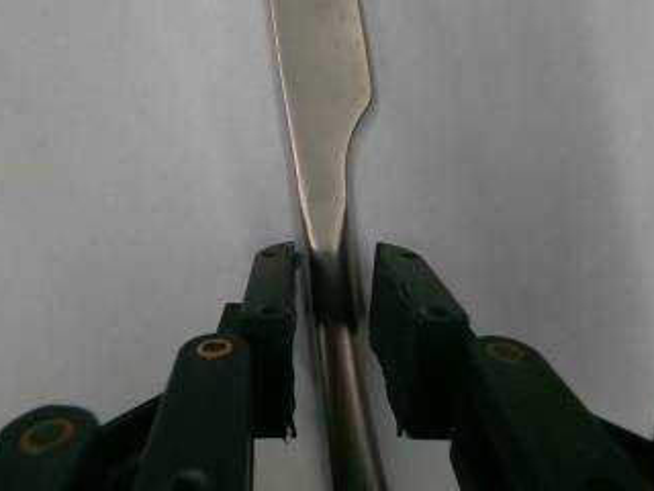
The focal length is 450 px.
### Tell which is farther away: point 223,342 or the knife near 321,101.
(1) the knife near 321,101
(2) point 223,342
1

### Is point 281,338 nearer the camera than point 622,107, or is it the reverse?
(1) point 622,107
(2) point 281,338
2

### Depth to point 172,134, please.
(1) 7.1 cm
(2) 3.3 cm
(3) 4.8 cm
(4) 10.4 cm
4

